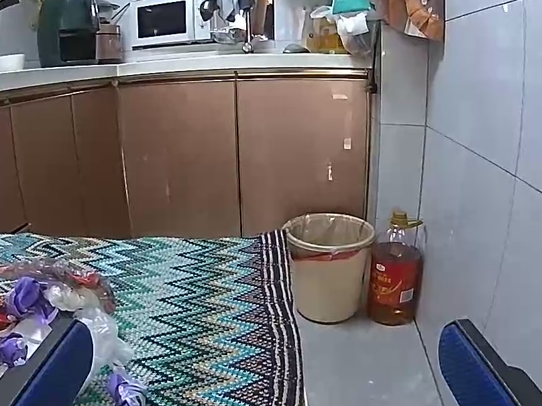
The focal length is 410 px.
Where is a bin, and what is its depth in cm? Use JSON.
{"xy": [334, 272], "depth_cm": 117.0}
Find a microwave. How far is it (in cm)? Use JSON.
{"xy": [170, 18], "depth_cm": 180.5}
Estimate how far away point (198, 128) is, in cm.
142.9
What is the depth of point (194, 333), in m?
0.458
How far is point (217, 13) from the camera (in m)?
1.535
